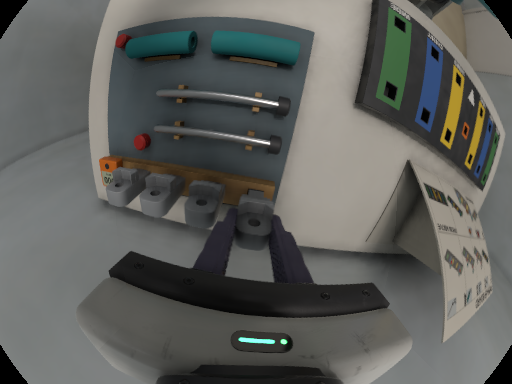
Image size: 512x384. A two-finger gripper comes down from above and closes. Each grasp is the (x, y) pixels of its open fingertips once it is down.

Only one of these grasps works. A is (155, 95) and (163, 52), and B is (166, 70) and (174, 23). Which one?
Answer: B

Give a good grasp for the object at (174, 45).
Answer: [[160, 63], [166, 31]]

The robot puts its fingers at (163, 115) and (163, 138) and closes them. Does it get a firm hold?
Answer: No

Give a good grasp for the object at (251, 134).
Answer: [[214, 145], [217, 120]]

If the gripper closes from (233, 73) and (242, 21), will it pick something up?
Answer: Yes

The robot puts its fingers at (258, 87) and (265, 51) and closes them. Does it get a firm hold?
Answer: No

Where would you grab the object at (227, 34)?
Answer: [[251, 67], [259, 32]]

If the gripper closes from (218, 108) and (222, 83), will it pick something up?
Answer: Yes

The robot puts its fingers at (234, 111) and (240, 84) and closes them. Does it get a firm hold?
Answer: Yes

